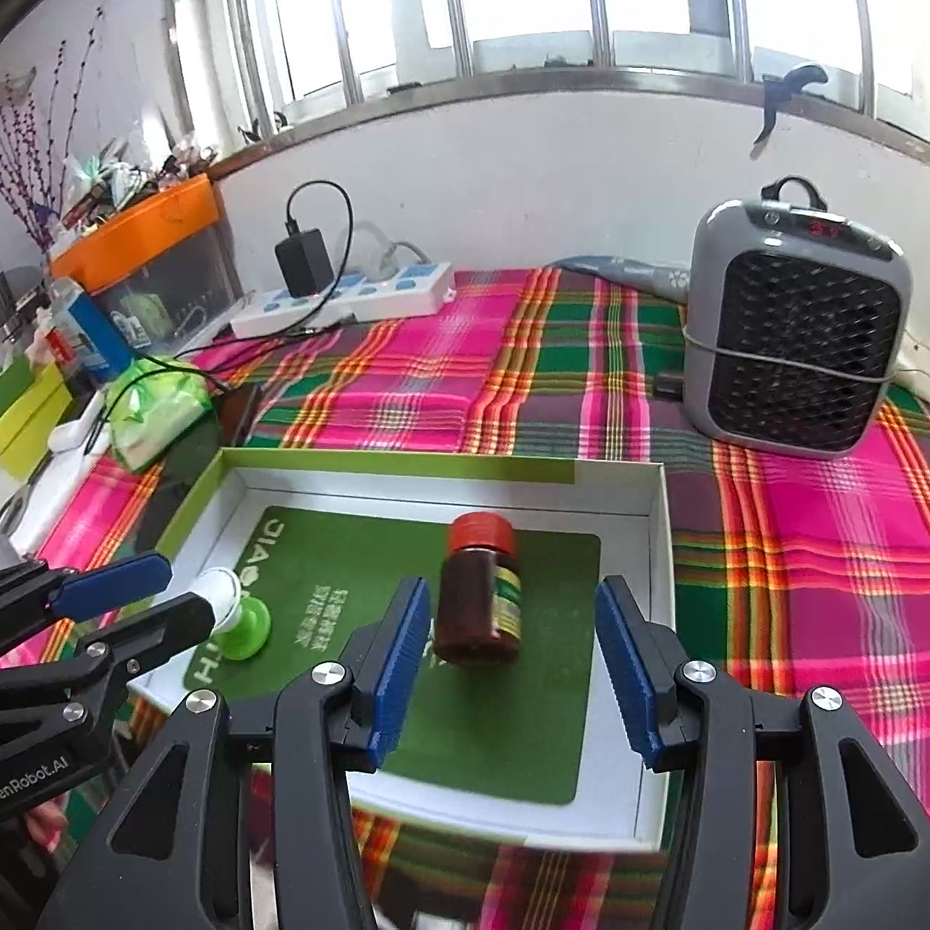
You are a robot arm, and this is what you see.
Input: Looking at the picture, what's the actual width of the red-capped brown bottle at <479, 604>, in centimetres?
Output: 3.0 cm
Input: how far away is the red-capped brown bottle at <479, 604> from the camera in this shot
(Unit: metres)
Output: Around 0.149 m.
